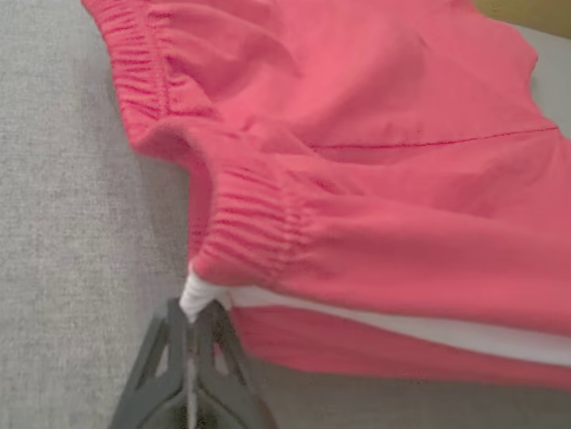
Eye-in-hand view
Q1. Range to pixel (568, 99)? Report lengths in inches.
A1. Close to 14.3 in.

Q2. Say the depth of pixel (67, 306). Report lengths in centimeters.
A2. I'd estimate 13.4 cm.

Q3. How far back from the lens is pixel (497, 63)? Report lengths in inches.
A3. 13.2 in.

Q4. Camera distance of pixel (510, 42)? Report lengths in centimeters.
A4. Somewhere near 35.9 cm.

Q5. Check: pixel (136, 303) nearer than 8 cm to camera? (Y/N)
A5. N

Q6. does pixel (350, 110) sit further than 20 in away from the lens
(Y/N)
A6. N

